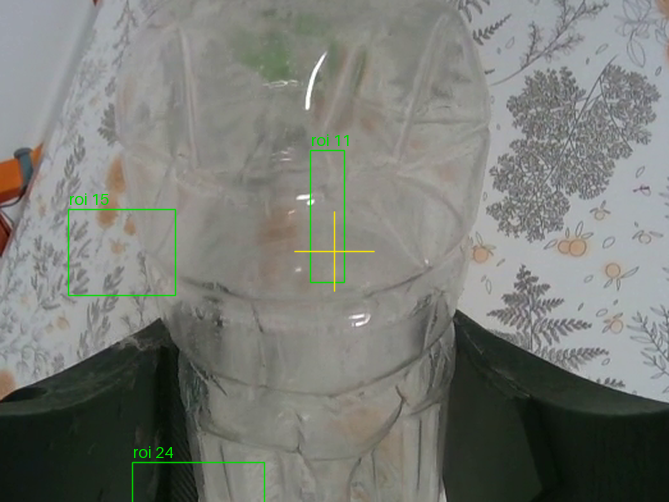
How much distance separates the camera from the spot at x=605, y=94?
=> 33.1 centimeters
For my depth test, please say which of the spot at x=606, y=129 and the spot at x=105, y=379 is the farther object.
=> the spot at x=606, y=129
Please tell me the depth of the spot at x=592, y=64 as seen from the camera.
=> 33.7 centimeters
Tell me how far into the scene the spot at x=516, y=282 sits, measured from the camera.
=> 33.7 centimeters
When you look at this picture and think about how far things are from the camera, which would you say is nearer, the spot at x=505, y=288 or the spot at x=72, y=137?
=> the spot at x=505, y=288
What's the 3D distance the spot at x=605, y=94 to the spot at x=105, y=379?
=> 35.3 centimeters
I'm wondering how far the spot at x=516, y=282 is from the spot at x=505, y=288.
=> 0.8 centimeters
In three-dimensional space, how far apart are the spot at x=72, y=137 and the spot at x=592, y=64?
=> 50.3 centimeters
